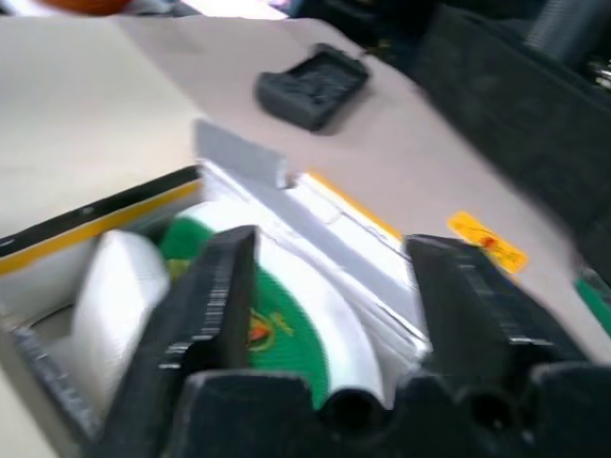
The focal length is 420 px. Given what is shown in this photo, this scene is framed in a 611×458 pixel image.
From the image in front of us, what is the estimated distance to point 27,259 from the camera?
191mm

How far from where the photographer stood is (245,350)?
0.078 meters

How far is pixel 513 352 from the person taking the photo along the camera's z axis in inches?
2.59

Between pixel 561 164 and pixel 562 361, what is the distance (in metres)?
0.379

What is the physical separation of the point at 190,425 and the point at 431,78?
0.519 metres

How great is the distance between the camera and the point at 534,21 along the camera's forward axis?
65.7 centimetres

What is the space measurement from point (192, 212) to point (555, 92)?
1.157 ft

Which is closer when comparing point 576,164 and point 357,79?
point 576,164

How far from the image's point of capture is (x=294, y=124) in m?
0.451

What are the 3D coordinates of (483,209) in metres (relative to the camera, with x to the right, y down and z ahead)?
(0.186, -0.020, 0.439)

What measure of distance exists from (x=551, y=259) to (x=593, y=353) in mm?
103

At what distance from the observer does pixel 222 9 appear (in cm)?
85.3

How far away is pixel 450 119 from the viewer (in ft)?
1.576

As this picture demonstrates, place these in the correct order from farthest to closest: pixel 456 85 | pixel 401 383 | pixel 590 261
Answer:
pixel 456 85, pixel 590 261, pixel 401 383

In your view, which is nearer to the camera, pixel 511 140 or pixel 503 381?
pixel 503 381

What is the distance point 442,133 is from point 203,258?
51.9 cm

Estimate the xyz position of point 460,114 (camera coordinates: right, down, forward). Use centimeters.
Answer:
(17.4, -12.8, 46.8)

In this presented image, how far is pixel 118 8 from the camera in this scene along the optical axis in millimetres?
820

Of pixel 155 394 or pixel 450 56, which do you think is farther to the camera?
pixel 450 56

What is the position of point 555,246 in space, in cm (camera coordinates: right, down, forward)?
(25.4, 1.7, 42.5)

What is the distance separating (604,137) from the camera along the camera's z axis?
35.2 cm

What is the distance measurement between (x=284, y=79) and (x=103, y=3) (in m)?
0.567

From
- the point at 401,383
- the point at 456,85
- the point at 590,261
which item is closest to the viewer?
the point at 401,383
